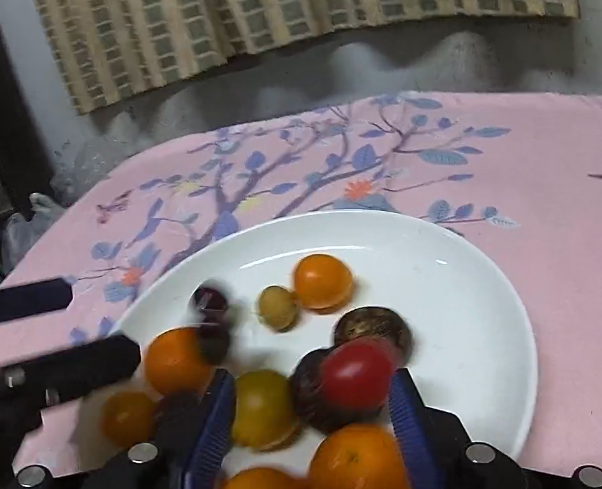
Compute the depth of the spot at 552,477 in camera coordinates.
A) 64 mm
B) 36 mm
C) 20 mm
A)
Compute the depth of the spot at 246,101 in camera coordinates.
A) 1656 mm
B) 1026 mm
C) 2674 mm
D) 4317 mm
B)
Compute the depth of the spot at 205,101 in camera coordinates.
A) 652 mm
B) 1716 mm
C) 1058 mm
C)
